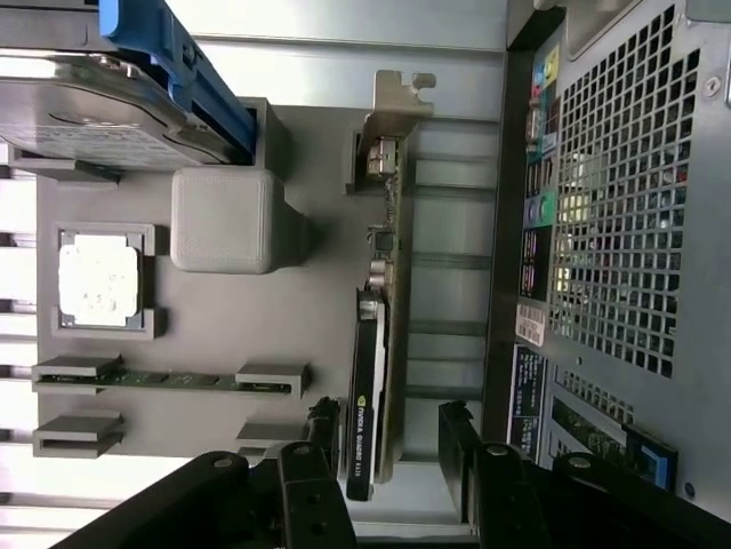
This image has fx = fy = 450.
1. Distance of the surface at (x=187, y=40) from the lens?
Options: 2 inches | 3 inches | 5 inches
5 inches
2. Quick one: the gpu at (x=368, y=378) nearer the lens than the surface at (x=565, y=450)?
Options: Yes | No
Yes
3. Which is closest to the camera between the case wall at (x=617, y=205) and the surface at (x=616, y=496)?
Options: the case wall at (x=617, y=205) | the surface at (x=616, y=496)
the surface at (x=616, y=496)
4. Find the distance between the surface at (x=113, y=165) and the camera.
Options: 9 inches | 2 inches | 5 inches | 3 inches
9 inches
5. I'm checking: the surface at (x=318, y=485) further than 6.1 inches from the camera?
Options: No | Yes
No
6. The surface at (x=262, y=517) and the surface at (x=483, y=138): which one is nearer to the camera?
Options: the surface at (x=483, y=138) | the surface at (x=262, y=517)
the surface at (x=262, y=517)
